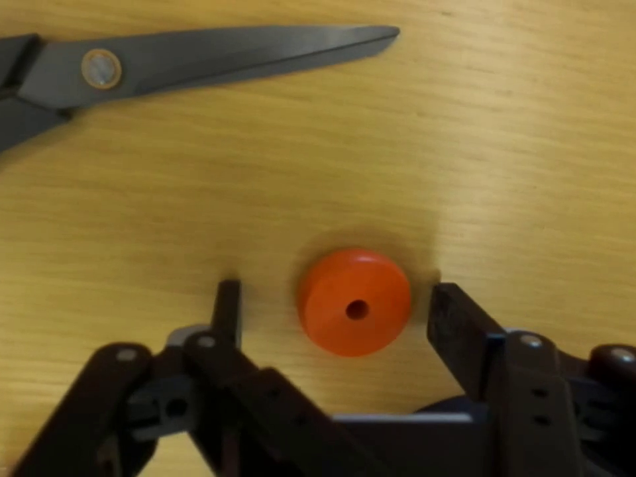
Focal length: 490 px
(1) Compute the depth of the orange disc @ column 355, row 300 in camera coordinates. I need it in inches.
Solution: 6.2 in
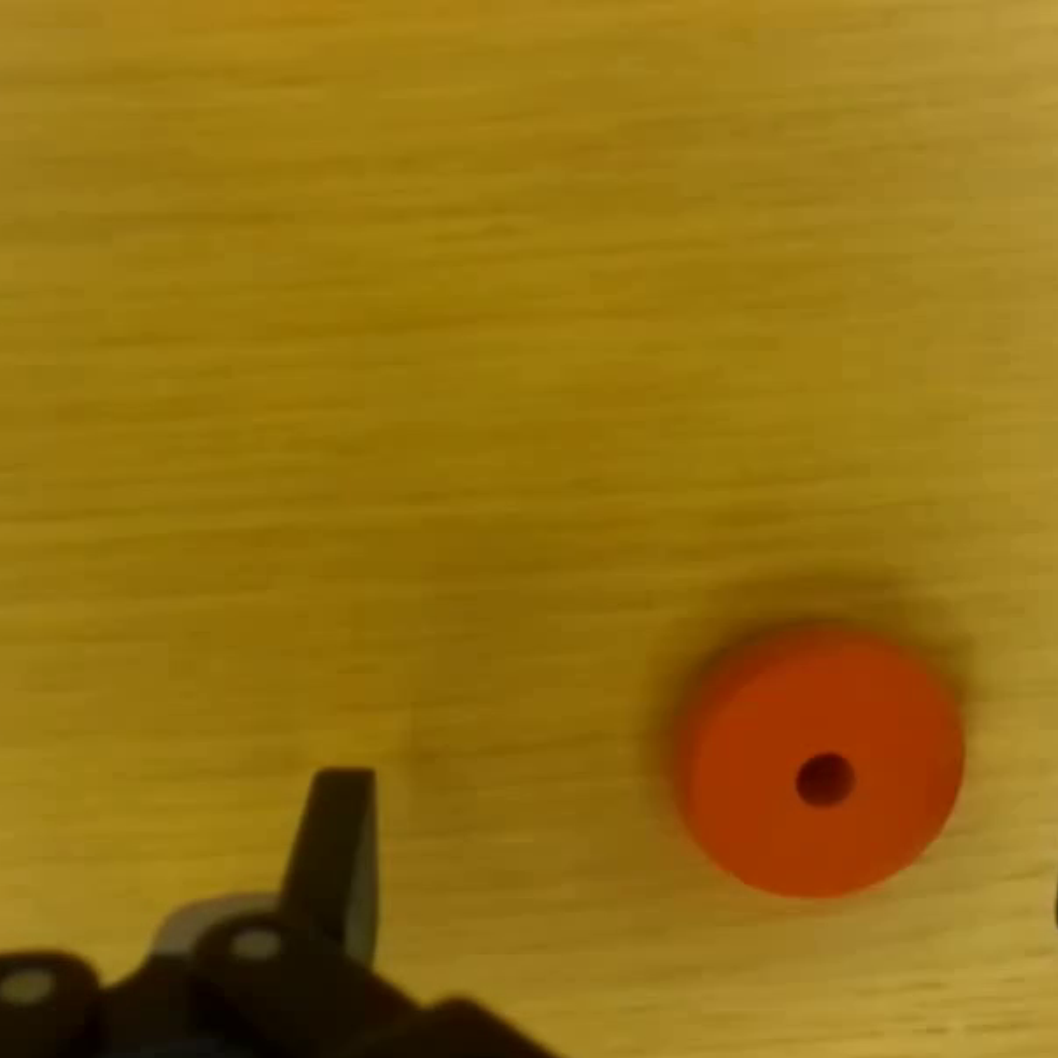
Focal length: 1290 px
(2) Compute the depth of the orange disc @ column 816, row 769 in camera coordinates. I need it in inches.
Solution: 6.7 in
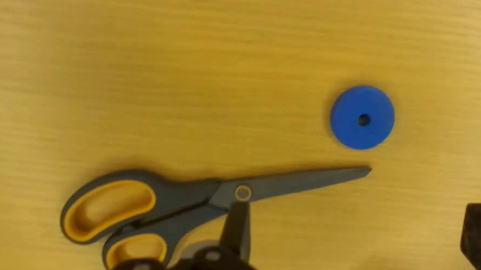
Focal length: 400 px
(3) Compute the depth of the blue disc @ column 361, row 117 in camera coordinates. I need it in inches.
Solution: 9.5 in
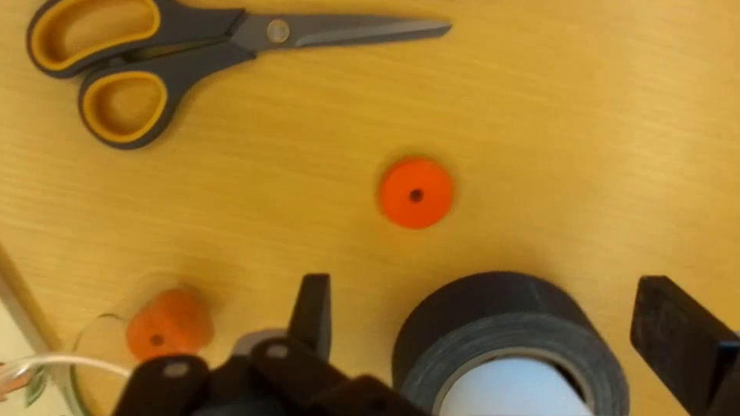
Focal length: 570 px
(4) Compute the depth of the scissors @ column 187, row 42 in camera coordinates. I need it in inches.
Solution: 10.6 in
